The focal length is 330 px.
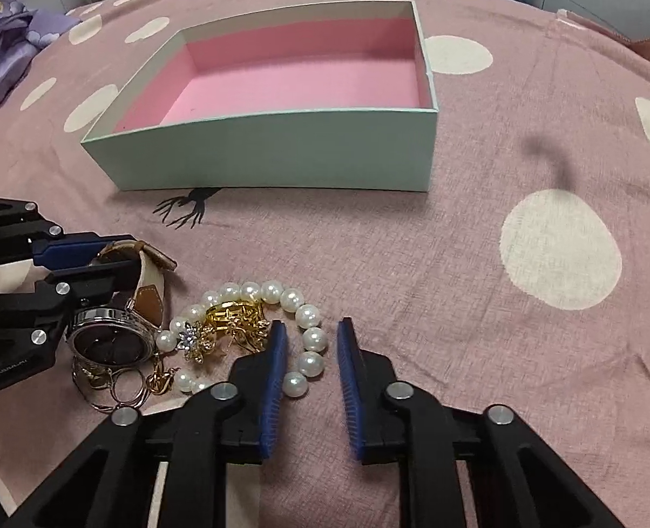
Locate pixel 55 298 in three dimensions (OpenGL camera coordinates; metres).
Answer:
(-0.108, -0.016, -0.101)

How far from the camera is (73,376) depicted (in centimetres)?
12.5

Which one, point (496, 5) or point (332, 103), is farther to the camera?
point (496, 5)

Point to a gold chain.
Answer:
(234, 318)

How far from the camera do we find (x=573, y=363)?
10.1 centimetres

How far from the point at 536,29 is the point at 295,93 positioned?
0.255 metres

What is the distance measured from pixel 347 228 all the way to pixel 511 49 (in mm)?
228

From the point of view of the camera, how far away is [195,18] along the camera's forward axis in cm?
31.5

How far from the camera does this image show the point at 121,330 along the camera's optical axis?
4.53 inches

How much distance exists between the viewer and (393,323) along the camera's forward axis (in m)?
0.125

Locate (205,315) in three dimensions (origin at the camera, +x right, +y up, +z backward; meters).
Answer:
(-0.049, -0.022, -0.130)

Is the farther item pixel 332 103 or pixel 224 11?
pixel 224 11

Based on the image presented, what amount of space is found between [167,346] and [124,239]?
0.212 ft

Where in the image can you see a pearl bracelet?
[282, 293]

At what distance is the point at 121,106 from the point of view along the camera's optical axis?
17.5 centimetres

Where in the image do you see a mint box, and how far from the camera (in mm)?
(271, 150), 144 mm

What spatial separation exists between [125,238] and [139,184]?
49mm

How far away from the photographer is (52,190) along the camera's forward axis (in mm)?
193

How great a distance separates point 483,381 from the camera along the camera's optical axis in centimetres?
10.6

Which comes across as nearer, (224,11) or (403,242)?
(403,242)

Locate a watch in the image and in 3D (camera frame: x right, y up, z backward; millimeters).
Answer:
(112, 345), at (-90, -36, -118)
